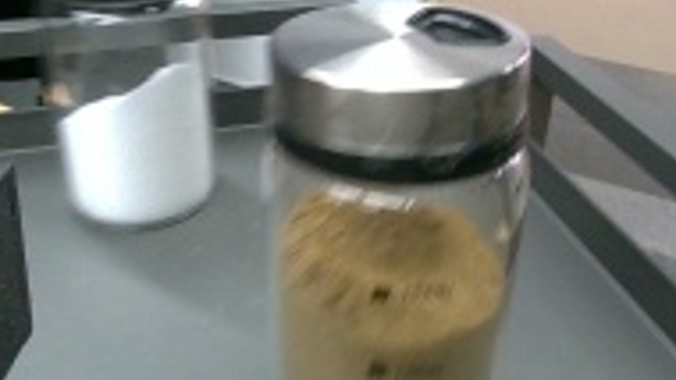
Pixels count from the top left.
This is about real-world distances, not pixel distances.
How far apart, point to point, are the spot at pixel (386, 40) and the spot at pixel (354, 79)?
Answer:
20 mm.
What's the camera's distance to the spot at pixel (176, 165)?
Answer:
308 mm.
Work out how far the spot at pixel (215, 261) is from the camera's viewpoint.
Answer:
302 mm.
